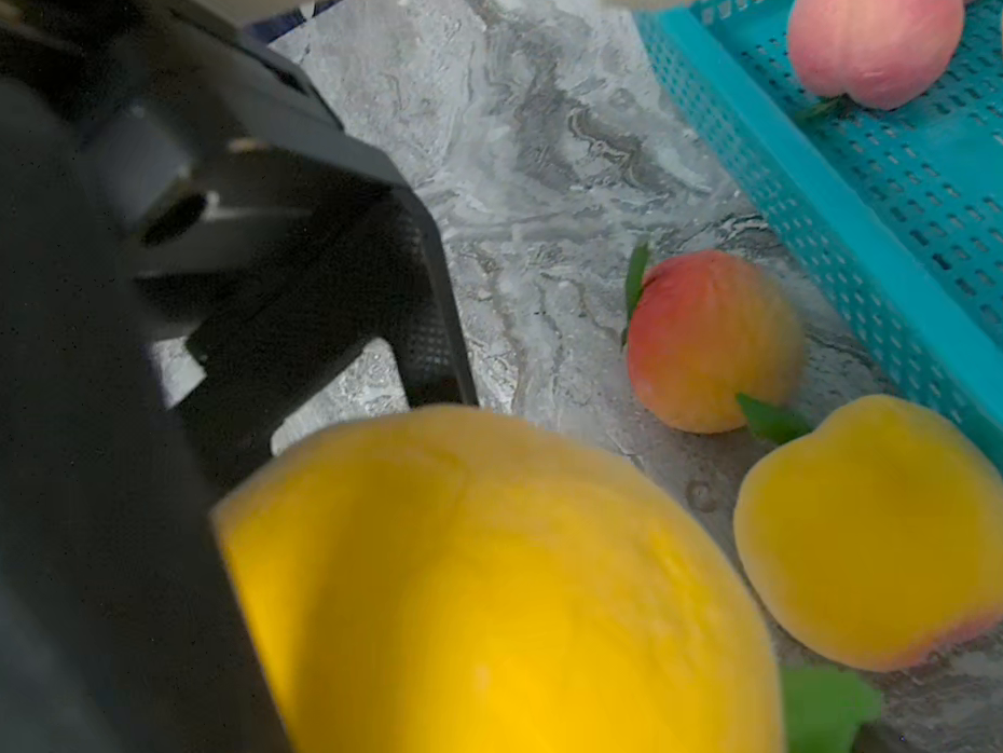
Determine the physical width of the pink peach @ (717, 340). I need it in inches.
Answer:
I'd say 2.6 inches.
What's the depth of the pink peach @ (717, 340) in this frame? I need it in inches.
Answer:
Looks like 10.3 inches.
